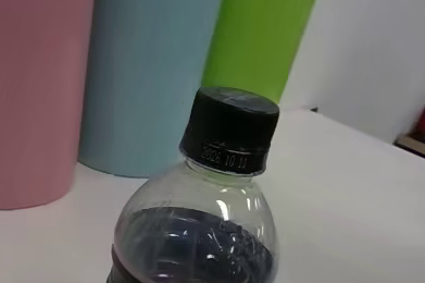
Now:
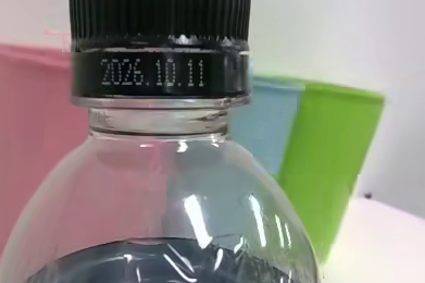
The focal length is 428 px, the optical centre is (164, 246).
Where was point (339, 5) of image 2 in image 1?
out of view
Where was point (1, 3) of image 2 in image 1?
out of view
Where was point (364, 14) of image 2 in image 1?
out of view
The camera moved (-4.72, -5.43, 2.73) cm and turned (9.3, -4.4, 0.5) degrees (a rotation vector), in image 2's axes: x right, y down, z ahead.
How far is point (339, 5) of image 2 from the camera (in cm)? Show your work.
Match in image 1: out of view, so can't triangulate
Estimated depth ≈ 59.5 cm
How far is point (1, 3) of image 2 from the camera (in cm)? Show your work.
Match in image 1: out of view, so can't triangulate
Estimated depth ≈ 35.4 cm
